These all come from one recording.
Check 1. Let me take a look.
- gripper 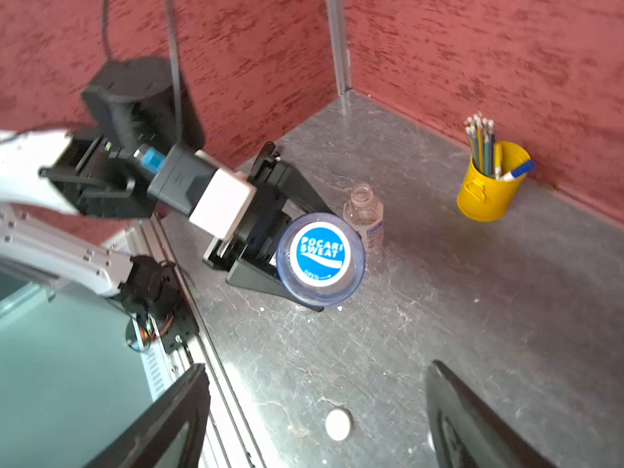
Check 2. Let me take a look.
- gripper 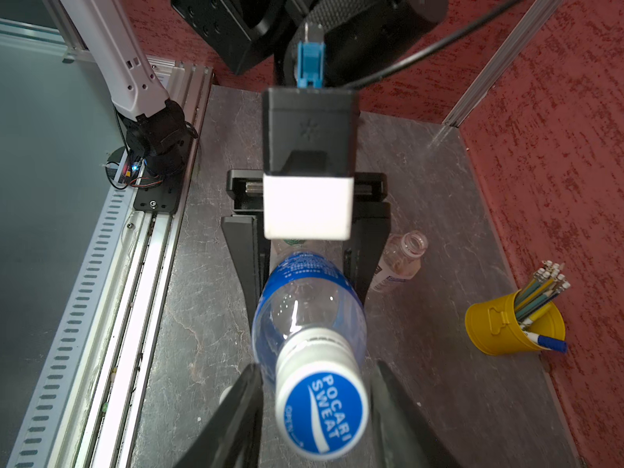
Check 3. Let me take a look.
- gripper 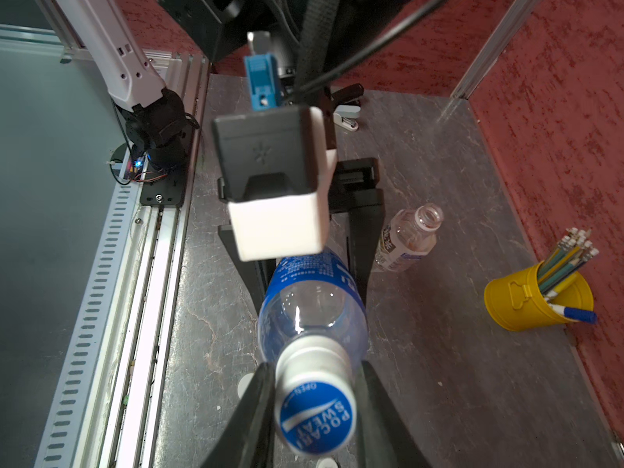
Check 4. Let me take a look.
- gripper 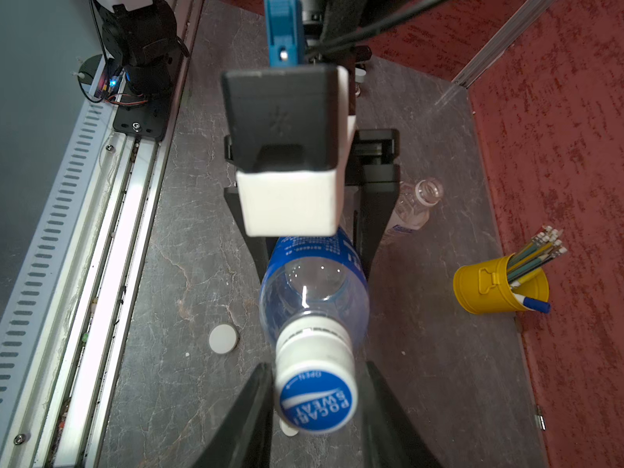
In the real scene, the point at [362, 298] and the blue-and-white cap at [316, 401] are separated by 55mm, point to point.
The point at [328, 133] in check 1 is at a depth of 777mm.
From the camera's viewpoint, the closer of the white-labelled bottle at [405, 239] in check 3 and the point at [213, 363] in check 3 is the white-labelled bottle at [405, 239] in check 3.
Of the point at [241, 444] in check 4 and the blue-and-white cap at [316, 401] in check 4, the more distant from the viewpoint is the blue-and-white cap at [316, 401] in check 4.
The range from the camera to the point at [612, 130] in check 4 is 457mm.
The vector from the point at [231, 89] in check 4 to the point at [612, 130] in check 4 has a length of 692mm.
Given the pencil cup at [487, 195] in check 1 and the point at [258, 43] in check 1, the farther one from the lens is the point at [258, 43] in check 1.
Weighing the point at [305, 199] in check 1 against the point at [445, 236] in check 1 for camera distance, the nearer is the point at [305, 199] in check 1.
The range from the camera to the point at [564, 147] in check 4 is 527mm.
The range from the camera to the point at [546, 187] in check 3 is 564mm.
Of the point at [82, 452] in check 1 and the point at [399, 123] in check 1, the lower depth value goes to the point at [82, 452] in check 1.
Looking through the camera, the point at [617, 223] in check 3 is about 447mm away.
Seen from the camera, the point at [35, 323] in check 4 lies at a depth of 327mm.
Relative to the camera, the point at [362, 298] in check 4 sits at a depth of 131mm.
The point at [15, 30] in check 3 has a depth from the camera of 596mm.
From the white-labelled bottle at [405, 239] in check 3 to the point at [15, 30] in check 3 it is 948mm.
